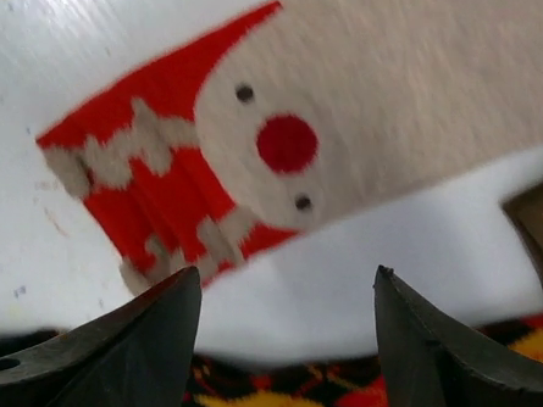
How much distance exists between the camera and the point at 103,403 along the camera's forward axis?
7.9cm

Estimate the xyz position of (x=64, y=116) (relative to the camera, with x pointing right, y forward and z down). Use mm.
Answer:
(-72, 174, -30)

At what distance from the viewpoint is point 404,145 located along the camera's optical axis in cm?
17.0

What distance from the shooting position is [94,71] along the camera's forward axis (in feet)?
0.558

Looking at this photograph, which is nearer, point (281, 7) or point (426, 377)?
point (426, 377)

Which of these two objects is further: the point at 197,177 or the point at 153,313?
the point at 197,177

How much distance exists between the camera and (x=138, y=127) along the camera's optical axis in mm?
166

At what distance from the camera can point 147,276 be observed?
7.47 inches

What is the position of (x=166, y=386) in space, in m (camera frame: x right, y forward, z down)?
(-0.025, 0.113, 0.043)

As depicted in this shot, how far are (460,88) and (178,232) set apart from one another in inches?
4.45

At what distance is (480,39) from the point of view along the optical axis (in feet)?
0.511

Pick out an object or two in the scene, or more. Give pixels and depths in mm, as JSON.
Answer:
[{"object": "beige red-toed sock", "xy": [415, 89], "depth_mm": 162}]

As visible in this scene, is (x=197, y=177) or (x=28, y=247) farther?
(x=28, y=247)

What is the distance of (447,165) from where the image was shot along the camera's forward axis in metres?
0.176

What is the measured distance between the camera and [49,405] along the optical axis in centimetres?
6.3

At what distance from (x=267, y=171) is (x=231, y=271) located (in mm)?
46

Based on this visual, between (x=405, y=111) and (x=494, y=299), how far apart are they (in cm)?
10.2

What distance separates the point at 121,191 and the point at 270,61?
0.070 meters
